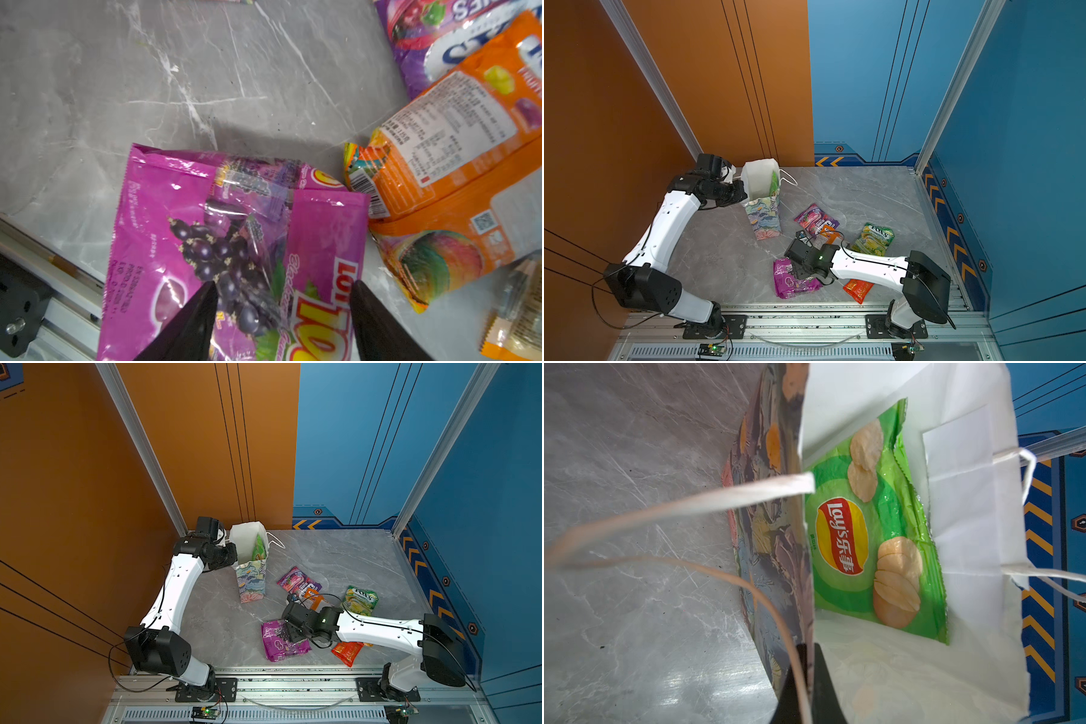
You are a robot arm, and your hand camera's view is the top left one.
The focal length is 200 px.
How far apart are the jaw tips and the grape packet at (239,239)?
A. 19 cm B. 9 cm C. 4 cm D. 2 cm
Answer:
C
